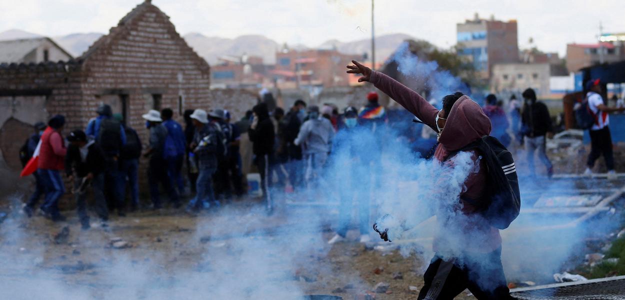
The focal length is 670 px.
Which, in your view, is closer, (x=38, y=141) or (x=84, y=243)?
(x=84, y=243)

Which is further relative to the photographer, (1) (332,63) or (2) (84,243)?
(1) (332,63)

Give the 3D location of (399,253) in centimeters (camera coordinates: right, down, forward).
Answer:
(94, 113, 731)

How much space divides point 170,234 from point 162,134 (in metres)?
2.43

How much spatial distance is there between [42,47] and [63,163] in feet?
60.9

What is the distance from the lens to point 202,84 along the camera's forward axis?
15.3 meters

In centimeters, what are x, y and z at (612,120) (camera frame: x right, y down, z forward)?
(638, -62, 1431)

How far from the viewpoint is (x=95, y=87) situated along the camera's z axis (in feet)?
40.6

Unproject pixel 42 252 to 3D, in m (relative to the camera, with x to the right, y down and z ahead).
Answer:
(-3.31, 1.25, 8.24)

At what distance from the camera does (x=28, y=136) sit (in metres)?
12.3

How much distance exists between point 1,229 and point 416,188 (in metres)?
7.52

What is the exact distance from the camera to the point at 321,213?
971 cm

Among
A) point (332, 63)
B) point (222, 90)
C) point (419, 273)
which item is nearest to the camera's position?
point (419, 273)

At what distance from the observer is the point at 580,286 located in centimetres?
516

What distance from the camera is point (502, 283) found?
12.7 ft

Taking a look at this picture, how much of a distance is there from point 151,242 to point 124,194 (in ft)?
8.39

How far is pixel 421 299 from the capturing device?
3.97 metres

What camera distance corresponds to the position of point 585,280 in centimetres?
532

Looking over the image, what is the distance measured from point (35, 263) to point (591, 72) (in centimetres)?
1414

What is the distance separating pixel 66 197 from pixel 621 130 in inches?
443

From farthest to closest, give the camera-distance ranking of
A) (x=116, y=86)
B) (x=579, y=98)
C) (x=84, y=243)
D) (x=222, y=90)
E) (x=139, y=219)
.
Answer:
(x=222, y=90) → (x=579, y=98) → (x=116, y=86) → (x=139, y=219) → (x=84, y=243)

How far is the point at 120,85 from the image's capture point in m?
13.1

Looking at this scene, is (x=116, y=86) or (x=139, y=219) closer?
(x=139, y=219)
